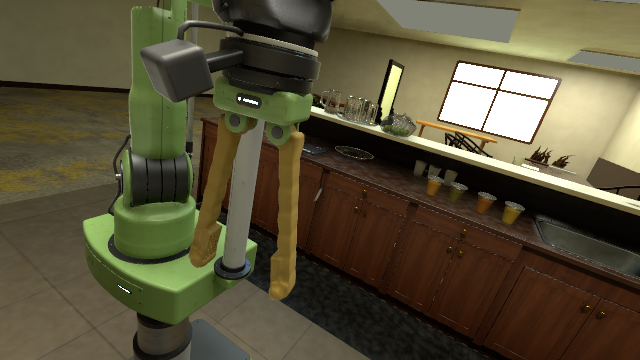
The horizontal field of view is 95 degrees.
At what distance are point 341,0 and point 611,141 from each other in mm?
6793

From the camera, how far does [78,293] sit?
61.57 inches

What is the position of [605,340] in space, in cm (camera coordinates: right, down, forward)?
(139.0, 78.2, 143.3)

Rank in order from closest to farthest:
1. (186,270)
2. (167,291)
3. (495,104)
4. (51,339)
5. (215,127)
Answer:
(167,291) → (186,270) → (51,339) → (215,127) → (495,104)

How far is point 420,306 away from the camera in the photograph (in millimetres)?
1859

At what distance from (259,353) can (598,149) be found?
29.199 feet

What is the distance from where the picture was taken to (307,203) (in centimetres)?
212.8

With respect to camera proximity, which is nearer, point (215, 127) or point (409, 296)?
point (409, 296)

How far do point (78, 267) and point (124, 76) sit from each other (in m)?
6.200

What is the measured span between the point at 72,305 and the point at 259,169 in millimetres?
1324

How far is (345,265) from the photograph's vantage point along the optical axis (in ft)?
6.794

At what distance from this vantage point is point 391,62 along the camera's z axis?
6260 mm

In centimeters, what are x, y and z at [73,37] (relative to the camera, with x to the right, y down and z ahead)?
(-459.5, -265.6, 548.5)

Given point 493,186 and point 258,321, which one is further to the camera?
point 493,186

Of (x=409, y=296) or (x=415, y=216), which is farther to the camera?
(x=409, y=296)

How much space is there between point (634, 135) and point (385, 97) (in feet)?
16.057

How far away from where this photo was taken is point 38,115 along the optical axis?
13.102 ft

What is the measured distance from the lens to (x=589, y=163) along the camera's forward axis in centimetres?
705.0

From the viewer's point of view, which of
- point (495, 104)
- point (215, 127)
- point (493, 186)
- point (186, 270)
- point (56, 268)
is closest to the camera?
point (186, 270)

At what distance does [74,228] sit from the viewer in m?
2.034

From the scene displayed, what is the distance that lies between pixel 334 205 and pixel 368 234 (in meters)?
0.298

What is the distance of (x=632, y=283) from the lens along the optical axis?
51.92 inches

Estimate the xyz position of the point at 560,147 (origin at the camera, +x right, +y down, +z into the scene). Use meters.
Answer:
(5.929, -0.801, 7.255)
